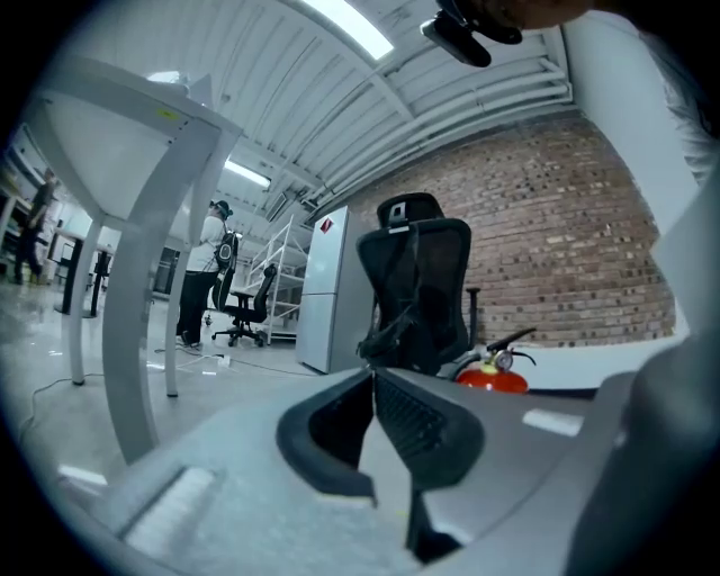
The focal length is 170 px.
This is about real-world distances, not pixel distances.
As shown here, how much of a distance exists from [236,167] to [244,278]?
2.966 metres

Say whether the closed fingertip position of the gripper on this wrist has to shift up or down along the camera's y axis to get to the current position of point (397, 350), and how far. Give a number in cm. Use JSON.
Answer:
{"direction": "down", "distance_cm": 17.0}

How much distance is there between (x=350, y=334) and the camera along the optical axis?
4.492 feet

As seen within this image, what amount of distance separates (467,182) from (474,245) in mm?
682

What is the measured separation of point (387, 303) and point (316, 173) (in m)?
3.158

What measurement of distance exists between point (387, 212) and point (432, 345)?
0.611 metres

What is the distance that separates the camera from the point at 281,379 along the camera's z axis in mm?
1007

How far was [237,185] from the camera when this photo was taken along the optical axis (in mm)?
2949

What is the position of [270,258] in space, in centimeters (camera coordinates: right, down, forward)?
(-176.1, -44.3, 280.2)

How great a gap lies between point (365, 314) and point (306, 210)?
10.112ft

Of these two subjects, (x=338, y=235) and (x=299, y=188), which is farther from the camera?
(x=299, y=188)

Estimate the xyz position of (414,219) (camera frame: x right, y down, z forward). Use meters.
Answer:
(0.189, -0.254, 0.650)

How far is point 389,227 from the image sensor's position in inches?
25.78

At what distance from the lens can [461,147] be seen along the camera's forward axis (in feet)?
4.744

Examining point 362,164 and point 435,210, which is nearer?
point 435,210

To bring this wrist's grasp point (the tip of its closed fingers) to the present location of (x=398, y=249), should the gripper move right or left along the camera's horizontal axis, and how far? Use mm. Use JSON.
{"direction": "right", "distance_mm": 120}

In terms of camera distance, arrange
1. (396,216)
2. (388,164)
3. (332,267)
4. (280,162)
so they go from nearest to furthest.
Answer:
1. (396,216)
2. (332,267)
3. (388,164)
4. (280,162)

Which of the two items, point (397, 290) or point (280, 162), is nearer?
point (397, 290)

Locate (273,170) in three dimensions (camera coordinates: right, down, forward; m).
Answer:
(-1.774, -2.125, 2.613)

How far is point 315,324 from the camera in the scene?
1374 millimetres

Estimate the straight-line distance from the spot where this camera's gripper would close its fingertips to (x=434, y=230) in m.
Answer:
0.594

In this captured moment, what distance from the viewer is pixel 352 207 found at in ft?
8.556

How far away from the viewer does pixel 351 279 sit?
1.460m

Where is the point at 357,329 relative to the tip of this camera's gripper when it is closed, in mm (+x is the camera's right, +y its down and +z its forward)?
(-99, 348, 1314)

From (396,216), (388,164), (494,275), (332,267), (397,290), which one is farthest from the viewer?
(388,164)

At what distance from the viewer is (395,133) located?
1597 mm

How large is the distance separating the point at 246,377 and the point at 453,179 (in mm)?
2432
